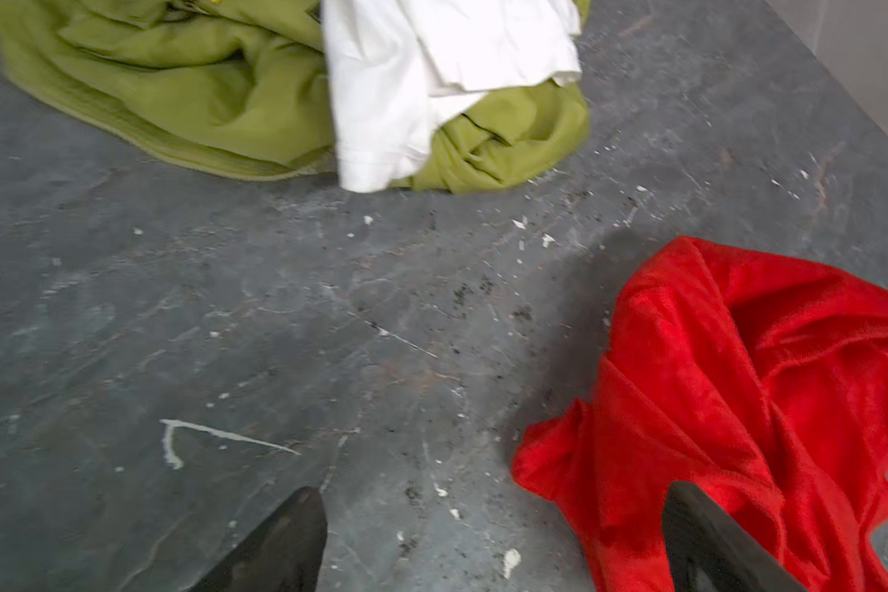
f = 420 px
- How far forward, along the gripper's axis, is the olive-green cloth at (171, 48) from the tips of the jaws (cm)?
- 24.9 cm forward.
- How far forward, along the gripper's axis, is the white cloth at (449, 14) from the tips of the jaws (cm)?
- 20.9 cm forward.
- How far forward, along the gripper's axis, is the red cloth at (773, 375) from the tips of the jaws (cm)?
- 10.4 cm forward.
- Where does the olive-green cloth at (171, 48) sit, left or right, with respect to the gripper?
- The answer is left.
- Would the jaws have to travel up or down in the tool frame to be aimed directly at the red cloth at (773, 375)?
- Move the gripper down.
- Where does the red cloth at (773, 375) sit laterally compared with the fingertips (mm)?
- From here, 141 mm right.
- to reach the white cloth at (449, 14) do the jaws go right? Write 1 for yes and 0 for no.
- 0
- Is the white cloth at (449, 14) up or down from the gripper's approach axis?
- It's up in the gripper's frame.
